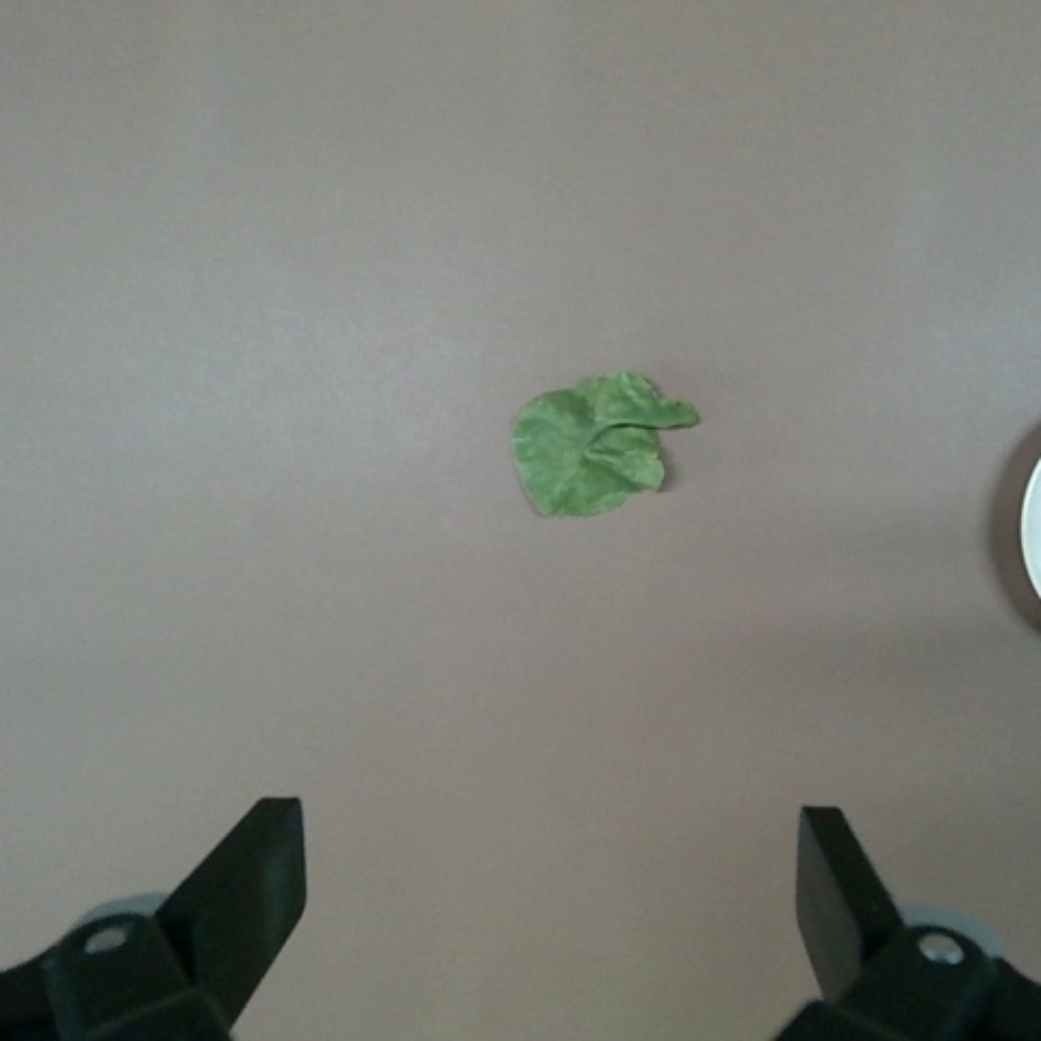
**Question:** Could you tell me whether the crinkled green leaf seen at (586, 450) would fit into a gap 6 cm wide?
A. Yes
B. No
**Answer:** B

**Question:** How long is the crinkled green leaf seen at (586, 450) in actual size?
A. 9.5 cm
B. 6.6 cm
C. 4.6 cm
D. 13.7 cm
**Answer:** D

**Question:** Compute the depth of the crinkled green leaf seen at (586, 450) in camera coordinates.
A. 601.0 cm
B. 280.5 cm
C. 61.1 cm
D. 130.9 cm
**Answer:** C

